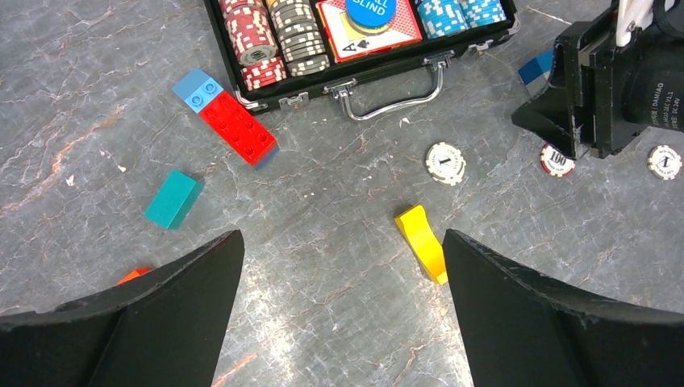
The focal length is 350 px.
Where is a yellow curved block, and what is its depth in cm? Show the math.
Pixel: (411, 221)
Edge pixels: (407, 210), (444, 283)
Size in the image = √((444 − 407)² + (283 − 210)²) = 82 px
True size ≈ 7.8 cm
Depth = focal length × true size / size in the image = 350 × 7.8 / 82 = 33.3 cm
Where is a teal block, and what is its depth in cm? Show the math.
Pixel: (172, 203)
Edge pixels: (158, 225), (188, 177)
Size in the image = √((188 − 158)² + (225 − 177)²) = 57 px
True size ≈ 5.0 cm
Depth = focal length × true size / size in the image = 350 × 5.0 / 57 = 30.7 cm
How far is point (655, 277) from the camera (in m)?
0.378
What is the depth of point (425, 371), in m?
0.344
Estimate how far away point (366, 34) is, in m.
0.342
